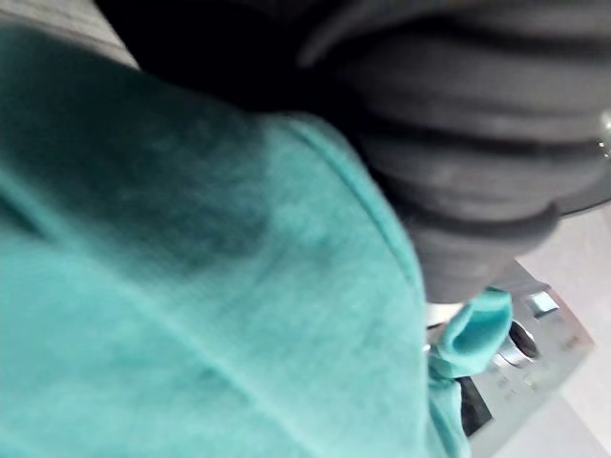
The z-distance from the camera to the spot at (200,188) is 45 millimeters.
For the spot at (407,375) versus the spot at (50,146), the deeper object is the spot at (407,375).
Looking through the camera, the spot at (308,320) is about 52 millimeters away.
